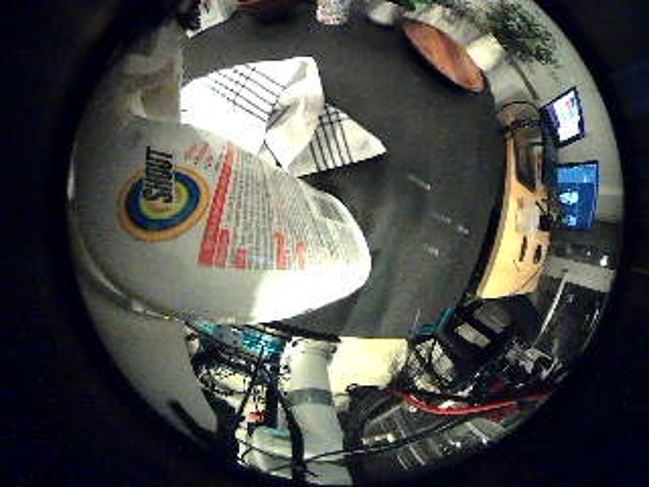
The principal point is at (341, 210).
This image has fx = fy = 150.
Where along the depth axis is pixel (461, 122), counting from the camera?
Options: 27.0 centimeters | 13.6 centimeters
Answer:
27.0 centimeters
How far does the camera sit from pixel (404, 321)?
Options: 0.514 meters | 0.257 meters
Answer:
0.257 meters
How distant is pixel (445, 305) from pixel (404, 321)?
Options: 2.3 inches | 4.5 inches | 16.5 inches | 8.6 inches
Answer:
4.5 inches
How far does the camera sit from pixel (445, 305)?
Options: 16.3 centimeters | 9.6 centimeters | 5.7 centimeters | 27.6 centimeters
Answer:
27.6 centimeters
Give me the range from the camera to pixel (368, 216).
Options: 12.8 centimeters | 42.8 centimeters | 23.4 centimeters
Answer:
23.4 centimeters
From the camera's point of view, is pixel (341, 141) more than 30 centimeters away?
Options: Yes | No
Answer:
No
